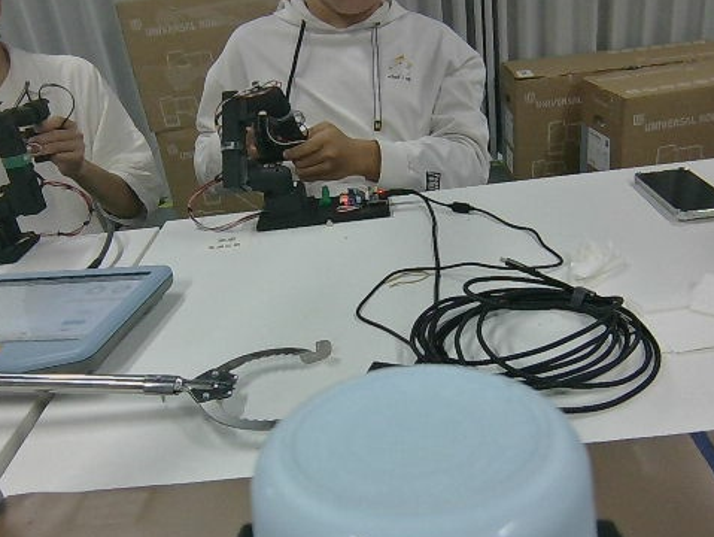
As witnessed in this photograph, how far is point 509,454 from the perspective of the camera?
11.3cm

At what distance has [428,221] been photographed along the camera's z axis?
97.6 cm

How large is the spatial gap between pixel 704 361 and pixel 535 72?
2392 mm

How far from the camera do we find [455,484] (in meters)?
0.107

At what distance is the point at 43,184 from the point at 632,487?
1014mm

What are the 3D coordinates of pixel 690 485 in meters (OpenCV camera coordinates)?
(0.194, 0.126, 0.392)

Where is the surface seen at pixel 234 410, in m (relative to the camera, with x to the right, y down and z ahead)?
(-0.113, 0.132, 0.640)

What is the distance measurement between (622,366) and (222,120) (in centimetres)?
66.3

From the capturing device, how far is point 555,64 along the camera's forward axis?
2910 millimetres

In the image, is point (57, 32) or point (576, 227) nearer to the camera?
point (576, 227)

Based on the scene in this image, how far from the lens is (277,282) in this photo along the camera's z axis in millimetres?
864

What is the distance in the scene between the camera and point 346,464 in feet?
0.373

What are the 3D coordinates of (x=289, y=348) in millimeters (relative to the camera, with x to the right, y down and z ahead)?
(-68, 81, 702)

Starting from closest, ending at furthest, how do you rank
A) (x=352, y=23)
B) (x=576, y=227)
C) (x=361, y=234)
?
(x=576, y=227) < (x=361, y=234) < (x=352, y=23)

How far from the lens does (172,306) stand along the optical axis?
2.761ft

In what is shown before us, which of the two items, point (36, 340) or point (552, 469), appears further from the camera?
point (36, 340)

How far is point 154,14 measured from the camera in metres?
2.571

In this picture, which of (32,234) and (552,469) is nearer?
(552,469)

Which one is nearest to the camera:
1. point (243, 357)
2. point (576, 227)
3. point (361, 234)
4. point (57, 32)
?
point (243, 357)

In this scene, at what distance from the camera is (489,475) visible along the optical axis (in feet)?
0.356

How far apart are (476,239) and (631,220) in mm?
199

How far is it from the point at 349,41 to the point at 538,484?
51.39 inches

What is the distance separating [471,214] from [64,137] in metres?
0.673
